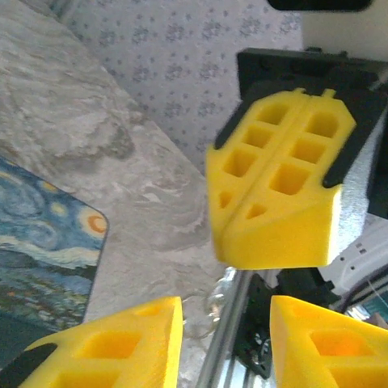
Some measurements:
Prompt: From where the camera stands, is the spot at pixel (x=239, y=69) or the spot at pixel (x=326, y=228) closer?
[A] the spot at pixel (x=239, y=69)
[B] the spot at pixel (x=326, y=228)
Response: B

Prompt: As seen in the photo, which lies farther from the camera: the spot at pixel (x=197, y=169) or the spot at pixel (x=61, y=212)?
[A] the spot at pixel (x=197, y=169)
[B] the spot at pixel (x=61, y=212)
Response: A

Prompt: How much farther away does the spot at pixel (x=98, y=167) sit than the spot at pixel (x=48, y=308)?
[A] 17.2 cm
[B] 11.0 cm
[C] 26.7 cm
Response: C

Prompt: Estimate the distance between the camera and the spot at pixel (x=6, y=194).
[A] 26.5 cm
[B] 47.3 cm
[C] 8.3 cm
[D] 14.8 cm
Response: A

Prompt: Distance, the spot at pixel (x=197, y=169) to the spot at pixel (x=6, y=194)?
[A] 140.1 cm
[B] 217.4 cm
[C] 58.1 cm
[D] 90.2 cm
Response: C

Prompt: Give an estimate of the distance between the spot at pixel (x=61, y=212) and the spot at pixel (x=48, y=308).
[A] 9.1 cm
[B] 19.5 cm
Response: A

